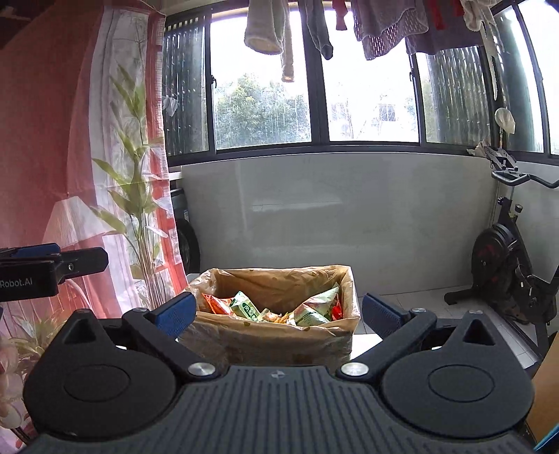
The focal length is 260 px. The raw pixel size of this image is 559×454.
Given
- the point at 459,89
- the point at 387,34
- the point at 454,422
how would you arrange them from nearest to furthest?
the point at 454,422, the point at 387,34, the point at 459,89

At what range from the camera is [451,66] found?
4.508ft

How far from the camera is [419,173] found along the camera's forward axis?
1.470 metres

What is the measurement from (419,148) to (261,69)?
118.9 cm

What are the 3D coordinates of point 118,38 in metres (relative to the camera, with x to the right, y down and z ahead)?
(-0.528, -0.639, 0.563)

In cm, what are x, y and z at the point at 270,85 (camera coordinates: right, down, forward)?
(-4.9, -97.1, 154.4)

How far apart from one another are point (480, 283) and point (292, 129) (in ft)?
5.366

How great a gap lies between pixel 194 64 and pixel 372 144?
1.394 m

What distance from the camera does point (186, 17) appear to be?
55.44 inches

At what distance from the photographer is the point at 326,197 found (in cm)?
157.2

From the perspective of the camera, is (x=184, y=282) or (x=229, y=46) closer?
(x=184, y=282)

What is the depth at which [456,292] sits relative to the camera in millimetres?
1435

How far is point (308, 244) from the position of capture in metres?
1.662

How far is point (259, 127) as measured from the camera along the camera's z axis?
5.366 feet

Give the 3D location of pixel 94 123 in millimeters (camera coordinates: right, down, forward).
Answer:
(-519, -306, 559)

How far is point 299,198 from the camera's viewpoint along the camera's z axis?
1.590m

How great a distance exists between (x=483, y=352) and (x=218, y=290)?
0.554 metres

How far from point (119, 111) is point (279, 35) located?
0.668 metres

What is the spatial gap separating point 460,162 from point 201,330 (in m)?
1.810

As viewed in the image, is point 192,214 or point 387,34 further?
point 192,214

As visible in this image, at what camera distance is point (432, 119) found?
148.6 centimetres

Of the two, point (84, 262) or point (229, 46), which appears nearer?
point (84, 262)

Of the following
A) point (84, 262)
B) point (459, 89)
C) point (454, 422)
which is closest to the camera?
point (454, 422)
